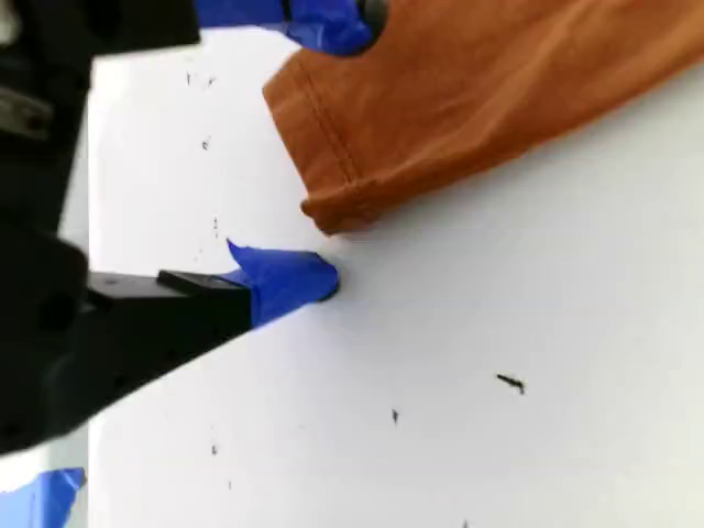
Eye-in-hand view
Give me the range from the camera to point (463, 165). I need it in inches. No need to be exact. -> Roughly 5 inches.
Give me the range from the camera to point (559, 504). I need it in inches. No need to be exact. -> Roughly 5 inches.
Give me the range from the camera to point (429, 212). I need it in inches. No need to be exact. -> Roughly 6 inches.
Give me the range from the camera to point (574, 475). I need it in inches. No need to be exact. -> Roughly 5 inches.
